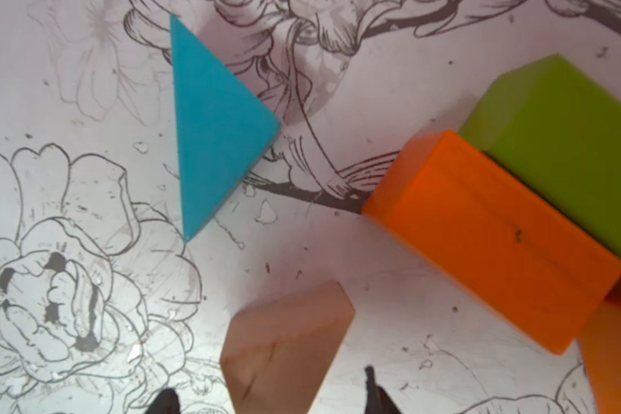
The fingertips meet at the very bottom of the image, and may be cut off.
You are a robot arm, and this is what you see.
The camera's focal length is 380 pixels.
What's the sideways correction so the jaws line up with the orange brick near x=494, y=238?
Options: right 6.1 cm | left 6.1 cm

right 6.1 cm

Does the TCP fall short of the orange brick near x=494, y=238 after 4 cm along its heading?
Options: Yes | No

No

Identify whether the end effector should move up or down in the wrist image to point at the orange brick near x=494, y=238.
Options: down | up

up

